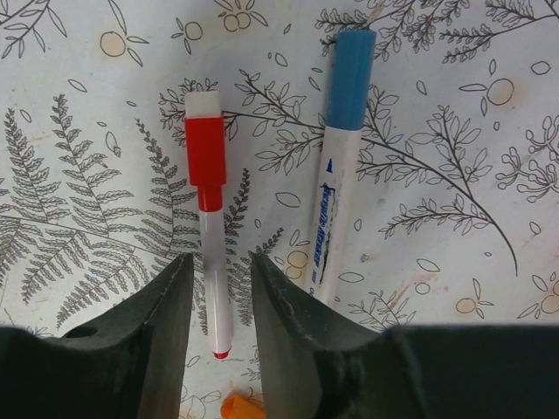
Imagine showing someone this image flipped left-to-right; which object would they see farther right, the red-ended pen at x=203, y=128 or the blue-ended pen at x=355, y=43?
the red-ended pen
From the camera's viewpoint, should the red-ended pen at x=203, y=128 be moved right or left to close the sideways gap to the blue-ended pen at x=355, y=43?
right
